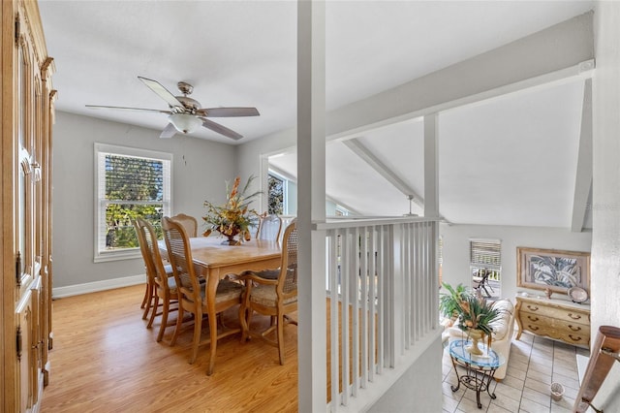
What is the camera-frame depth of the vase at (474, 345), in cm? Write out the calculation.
Edge pixels: (475, 329), (474, 354)
True size across the line of sight ≈ 31.5 cm
Apparent size = √((475 - 474)² + (354 - 329)²) = 25 px
Focal length ≈ 270 px
Depth = focal length × true size / apparent size = 270 × 31.5 / 25 = 340.2 cm
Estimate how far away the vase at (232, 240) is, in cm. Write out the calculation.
Edge pixels: (221, 242), (242, 241)
True size across the line of sight ≈ 22.3 cm
Apparent size = √((242 - 221)² + (242 - 241)²) = 21 px
Depth = focal length × true size / apparent size = 270 × 22.3 / 21 = 286.7 cm
